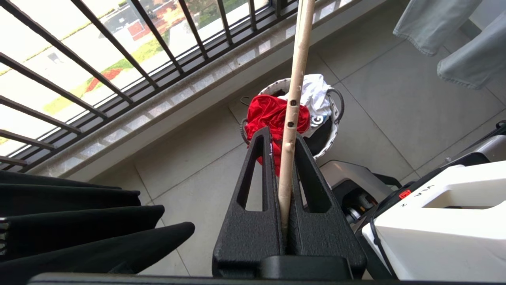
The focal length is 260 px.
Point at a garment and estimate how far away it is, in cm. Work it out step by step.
Pixel: (315, 101)
Opposite edges: (314, 74), (316, 129)
Apparent size = sqrt((316 - 314)^2 + (129 - 74)^2) = 55 px
Real size ≈ 22.8 cm
Distance from the camera = focal length * real size / apparent size = 260 * 22.8 / 55 = 107.8 cm
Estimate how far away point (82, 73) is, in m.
0.914
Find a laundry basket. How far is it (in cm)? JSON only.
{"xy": [282, 84], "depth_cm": 111.2}
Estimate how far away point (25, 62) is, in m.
0.772
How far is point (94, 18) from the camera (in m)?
0.745
